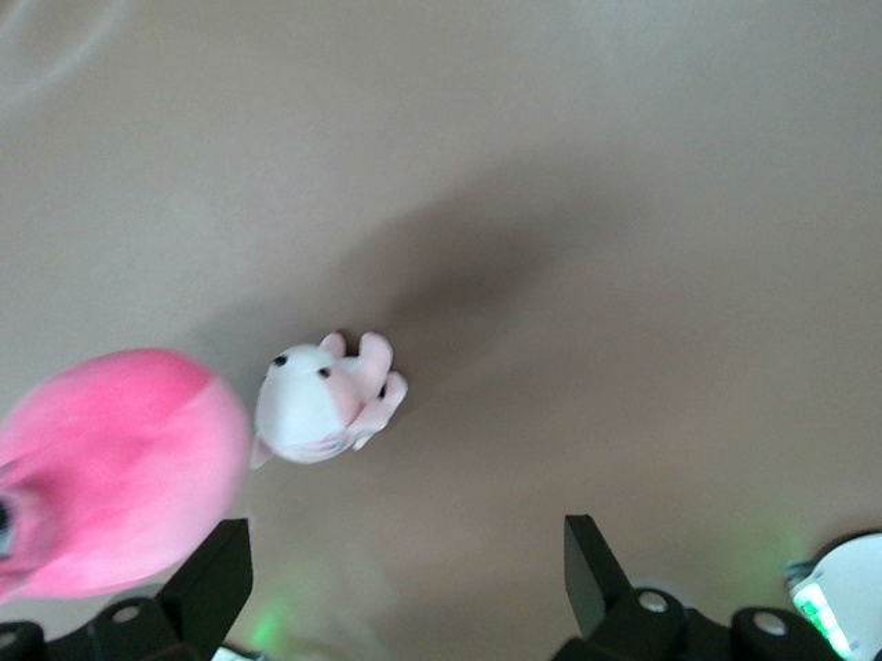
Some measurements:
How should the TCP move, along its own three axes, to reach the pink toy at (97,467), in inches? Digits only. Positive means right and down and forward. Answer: (-8.0, 1.7, 6.4)
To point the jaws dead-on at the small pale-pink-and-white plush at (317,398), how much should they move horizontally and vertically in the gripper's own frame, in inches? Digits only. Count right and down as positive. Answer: (-4.1, 1.6)
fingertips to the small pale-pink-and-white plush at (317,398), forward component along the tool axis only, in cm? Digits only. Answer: 33.3
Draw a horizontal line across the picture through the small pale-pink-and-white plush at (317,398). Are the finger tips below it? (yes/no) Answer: Yes.
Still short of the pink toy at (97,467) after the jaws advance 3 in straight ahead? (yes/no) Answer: Yes.
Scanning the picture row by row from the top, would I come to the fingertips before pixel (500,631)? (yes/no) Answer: Yes.
